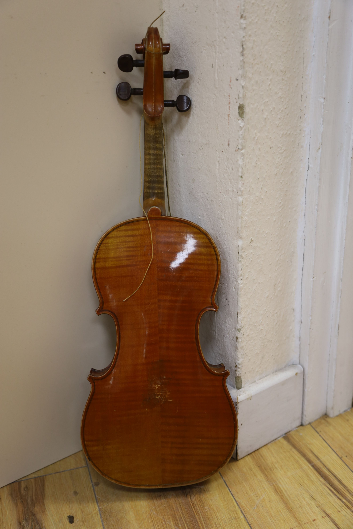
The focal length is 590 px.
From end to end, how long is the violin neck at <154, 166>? Roughly 0.123m.
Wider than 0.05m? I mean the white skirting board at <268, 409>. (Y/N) Y.
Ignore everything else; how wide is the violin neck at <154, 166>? Roughly 0.025m.
